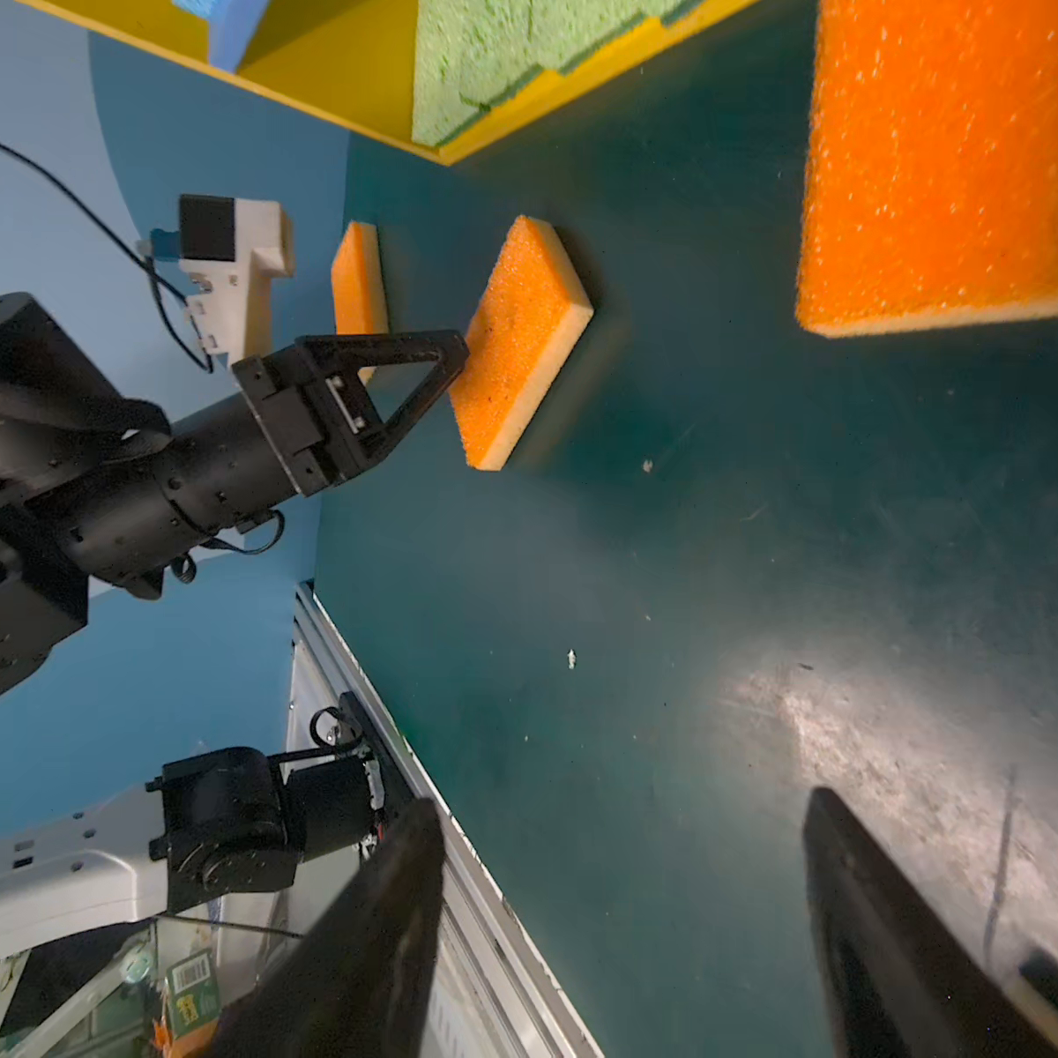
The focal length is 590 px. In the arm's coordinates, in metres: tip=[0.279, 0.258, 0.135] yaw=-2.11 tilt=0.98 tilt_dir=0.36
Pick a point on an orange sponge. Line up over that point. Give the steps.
Orange sponge: at (961, 90)
Spot straight below the gripper: (923, 692)
Gap right in the image ≈ 0.026 m
Gap up in the image ≈ 0.148 m
Image right, in the arm's axes = (cos(yaw), sin(yaw)) = (cos(-2.11), sin(-2.11)) = (-0.513, -0.858)
Image up, in the arm's axes = (-sin(yaw), cos(yaw)) = (0.858, -0.513)
Move = gap right × image right + gap up × image up = 0.026 × (-0.513, -0.858) + 0.148 × (0.858, -0.513) = (0.114, -0.098) m
Target = tip + move = (0.279, 0.258) + (0.114, -0.098) = (0.393, 0.160) m
Length of the move = √(0.114² + (-0.098)²) = 0.150 m
Already lined up (within 0.02 m)? 0.150 ≥ 0.02, so no
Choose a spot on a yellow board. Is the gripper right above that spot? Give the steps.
Yellow board: at (326, 60)
Spot straight below the gripper: (923, 692)
Gap right in the image ≈ -0.289 m
Gap up in the image ≈ 0.308 m
Image right, in the arm's axes = (cos(yaw), sin(yaw)) = (cos(-2.11), sin(-2.11)) = (-0.513, -0.858)
Image up, in the arm's axes = (-sin(yaw), cos(yaw)) = (0.858, -0.513)
Move = gap right × image right + gap up × image up = -0.289 × (-0.513, -0.858) + 0.308 × (0.858, -0.513) = (0.413, 0.090) m
Target = tip + move = (0.279, 0.258) + (0.413, 0.090) = (0.692, 0.348) m
Length of the move = √(0.413² + 0.090²) = 0.423 m
Lined up (within 0.02 m)? 0.423 ≥ 0.02, so no
